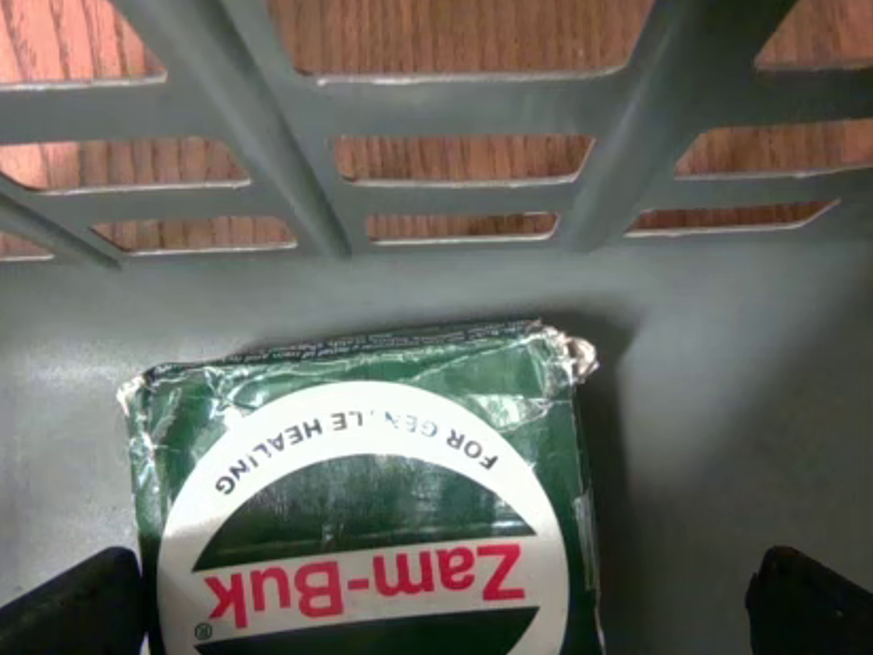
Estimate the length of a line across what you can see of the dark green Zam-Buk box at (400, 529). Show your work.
True size ≈ 6.2 cm
Opposite edges: (140, 541), (589, 522)
Size in the image = sqrt((589 - 140)^2 + (541 - 522)^2) = 449 px
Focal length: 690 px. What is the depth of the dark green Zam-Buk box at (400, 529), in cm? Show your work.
Depth = focal length * true size / size in the image = 690 * 6.2 / 449 = 9.5 cm
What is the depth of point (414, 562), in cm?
9.3
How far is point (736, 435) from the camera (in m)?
0.115
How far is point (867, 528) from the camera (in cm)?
11.4
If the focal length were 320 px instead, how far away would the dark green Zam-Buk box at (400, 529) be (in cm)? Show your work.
Depth = focal length * true size / size in the image = 320 * 6.2 / 449 = 4.4 cm
